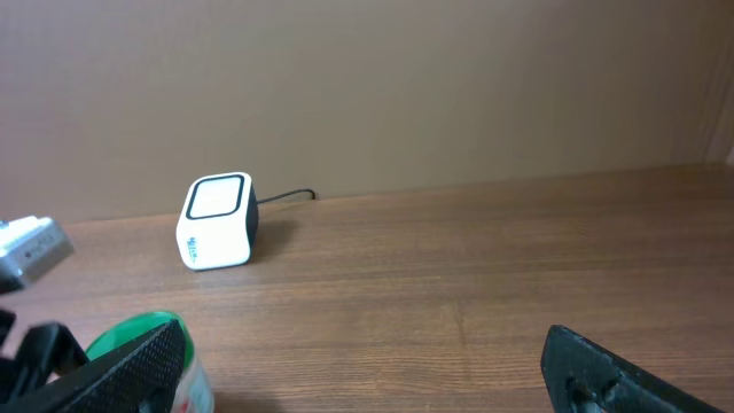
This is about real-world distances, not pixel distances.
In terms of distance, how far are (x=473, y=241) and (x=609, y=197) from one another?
0.24 metres

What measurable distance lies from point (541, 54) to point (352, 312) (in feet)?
1.50

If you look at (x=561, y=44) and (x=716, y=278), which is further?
(x=561, y=44)

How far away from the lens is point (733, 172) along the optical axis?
575mm

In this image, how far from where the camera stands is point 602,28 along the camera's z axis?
0.52 meters

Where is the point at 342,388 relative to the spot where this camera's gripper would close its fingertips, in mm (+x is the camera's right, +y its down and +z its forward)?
(-17, 114, 207)

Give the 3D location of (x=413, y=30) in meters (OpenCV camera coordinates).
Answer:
(0.071, -0.250, 0.530)

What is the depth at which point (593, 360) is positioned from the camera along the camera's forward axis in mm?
75

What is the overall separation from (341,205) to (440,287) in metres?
0.26

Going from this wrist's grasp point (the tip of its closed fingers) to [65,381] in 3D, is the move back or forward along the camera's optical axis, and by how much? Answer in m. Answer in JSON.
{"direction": "back", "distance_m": 0.032}

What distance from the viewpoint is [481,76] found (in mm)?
556

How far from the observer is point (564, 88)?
56.3cm

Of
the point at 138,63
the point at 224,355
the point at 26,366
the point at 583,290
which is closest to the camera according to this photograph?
the point at 26,366

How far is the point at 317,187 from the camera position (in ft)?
2.12

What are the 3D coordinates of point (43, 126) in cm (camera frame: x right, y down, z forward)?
(-52.8, -12.9, 60.6)

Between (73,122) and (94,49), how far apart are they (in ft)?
0.43

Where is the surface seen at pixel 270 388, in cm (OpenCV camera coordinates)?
(-7.8, 15.3, 30.9)

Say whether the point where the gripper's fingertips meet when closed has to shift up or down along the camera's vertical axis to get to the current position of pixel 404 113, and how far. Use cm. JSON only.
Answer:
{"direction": "up", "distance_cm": 17.9}

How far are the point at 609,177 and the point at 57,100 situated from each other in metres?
0.90

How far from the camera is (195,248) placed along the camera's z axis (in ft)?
1.54

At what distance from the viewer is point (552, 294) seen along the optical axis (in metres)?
0.37

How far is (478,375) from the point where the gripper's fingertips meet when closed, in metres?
0.25

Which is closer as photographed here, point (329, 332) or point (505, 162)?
point (329, 332)

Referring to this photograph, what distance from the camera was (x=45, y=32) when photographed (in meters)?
0.54

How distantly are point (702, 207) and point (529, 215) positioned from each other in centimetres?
22.3

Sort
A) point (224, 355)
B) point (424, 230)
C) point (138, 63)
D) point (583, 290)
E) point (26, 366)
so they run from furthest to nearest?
point (138, 63), point (424, 230), point (583, 290), point (224, 355), point (26, 366)
